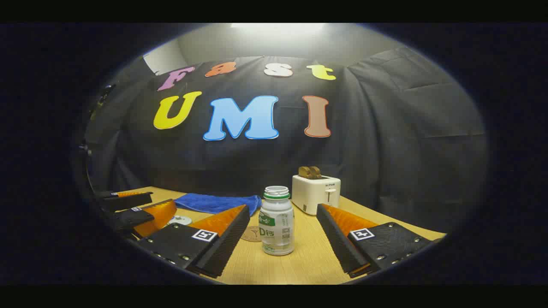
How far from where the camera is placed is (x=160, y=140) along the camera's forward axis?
2.082ft

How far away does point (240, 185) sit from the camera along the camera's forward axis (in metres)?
0.640

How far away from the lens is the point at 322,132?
633mm

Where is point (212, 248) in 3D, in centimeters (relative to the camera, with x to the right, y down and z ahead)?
(-3.4, 5.4, 6.4)

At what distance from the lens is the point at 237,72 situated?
2.060ft

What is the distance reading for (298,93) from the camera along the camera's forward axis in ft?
2.053

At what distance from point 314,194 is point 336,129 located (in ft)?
1.426

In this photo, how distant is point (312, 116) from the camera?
0.629 m

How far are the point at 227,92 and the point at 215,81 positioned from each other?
146 millimetres

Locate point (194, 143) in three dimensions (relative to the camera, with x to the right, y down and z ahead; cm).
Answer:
(-39.7, -14.2, 65.0)

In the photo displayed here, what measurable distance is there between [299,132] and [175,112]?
0.755m

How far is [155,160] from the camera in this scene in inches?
24.69

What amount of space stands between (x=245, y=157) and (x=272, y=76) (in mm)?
531

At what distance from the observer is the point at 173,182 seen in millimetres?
663

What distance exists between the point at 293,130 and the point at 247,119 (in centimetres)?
22.4

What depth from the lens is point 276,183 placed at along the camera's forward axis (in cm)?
63.1

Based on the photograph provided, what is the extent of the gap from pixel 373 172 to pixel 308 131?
43.2 centimetres

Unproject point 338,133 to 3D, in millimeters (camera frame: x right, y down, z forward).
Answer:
(338, -195, 631)
